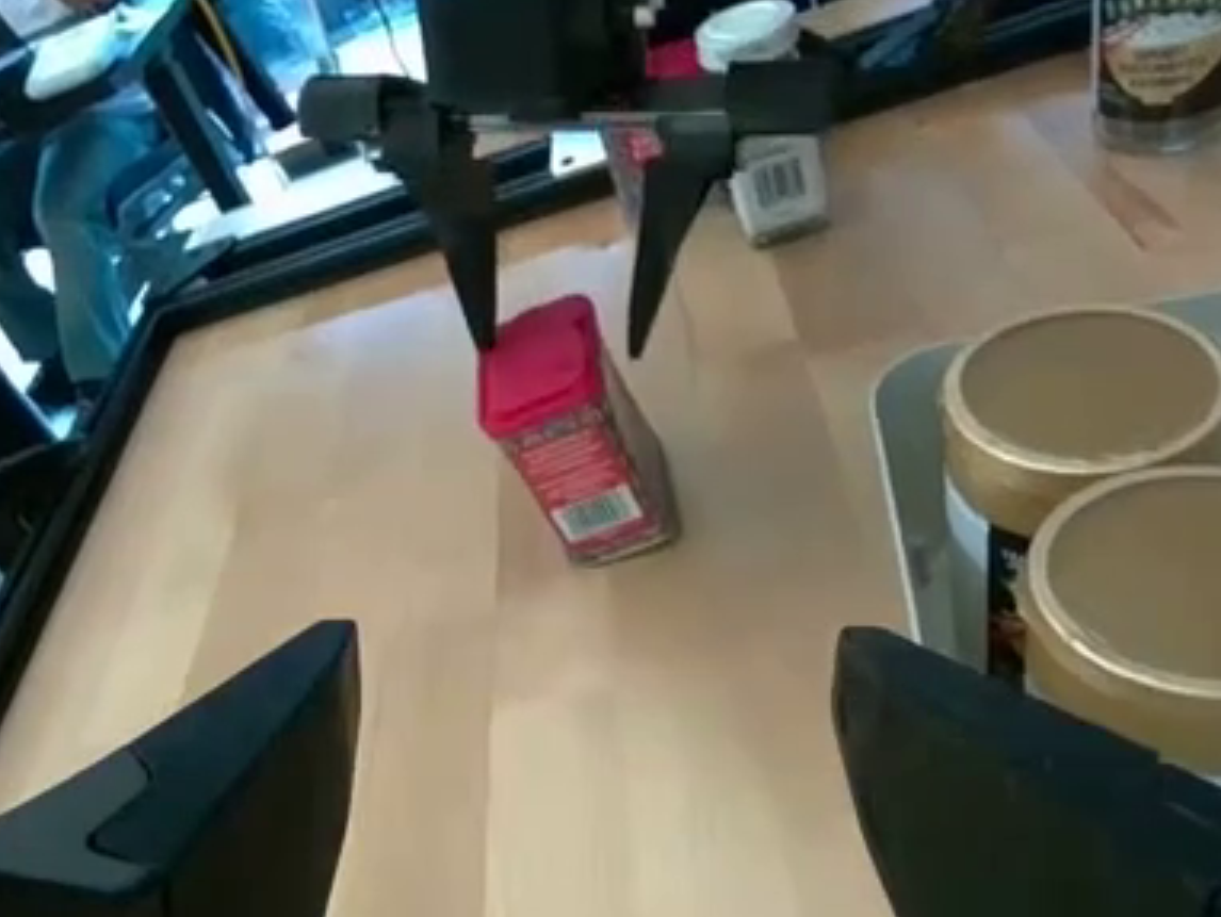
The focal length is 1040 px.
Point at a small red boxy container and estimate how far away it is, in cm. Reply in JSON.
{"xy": [564, 416], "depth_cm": 35.6}
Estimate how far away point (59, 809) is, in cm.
6.6
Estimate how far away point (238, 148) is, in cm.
238.9
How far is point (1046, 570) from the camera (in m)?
0.202
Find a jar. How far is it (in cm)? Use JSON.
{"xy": [1216, 589], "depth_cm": 18.7}
